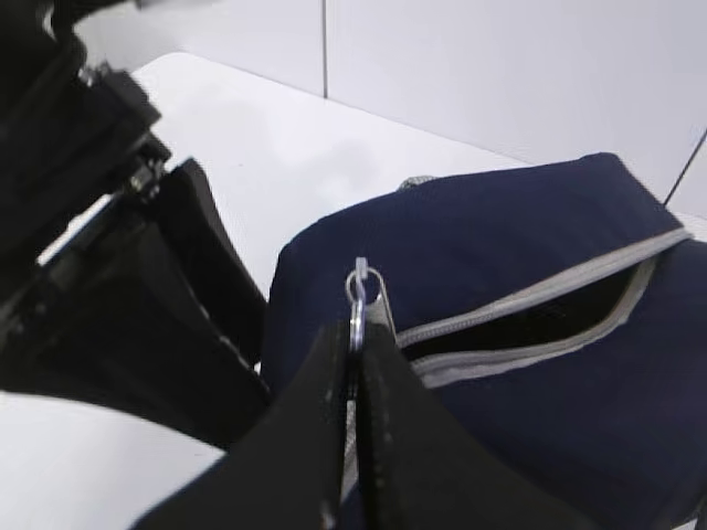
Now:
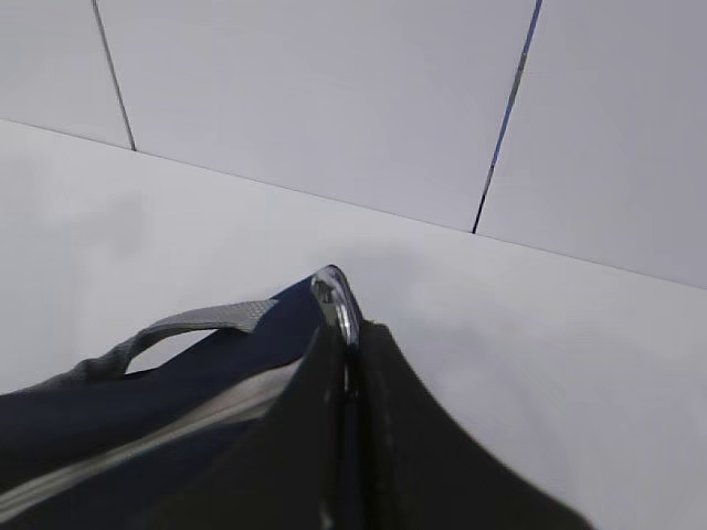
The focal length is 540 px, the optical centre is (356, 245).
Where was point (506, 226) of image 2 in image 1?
out of view
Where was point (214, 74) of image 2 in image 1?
[429, 27]
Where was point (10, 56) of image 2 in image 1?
[235, 1]
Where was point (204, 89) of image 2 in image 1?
[414, 42]
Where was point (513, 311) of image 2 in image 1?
out of view
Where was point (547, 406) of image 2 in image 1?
out of view
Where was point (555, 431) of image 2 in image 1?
out of view
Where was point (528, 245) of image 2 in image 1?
out of view
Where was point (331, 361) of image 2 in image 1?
on the gripper
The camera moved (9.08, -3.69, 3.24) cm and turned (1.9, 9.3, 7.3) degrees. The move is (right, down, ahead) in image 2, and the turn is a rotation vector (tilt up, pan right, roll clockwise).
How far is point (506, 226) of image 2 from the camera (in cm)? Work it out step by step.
Match in image 1: out of view, so can't triangulate
Estimated depth ≈ 53.4 cm
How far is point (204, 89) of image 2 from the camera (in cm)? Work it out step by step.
Match in image 1: (414, 42)
Lens distortion: small
Corrected for the turn = (414, 42) rotated by (-1.9, -9.3, -7.3) degrees = (301, 62)
Parallax in x = 301 - 204 = 97 px
Pixels from centre = 301 - 356 = -55 px
Depth = (focal length * move right - pixels from centre * move ahead) / parallax = (540 * 9.08 - (-55) * 3.24) / 97 = (4903.2 - (-178.2)) / 97 = 5081.4 / 97 = 52.4 cm
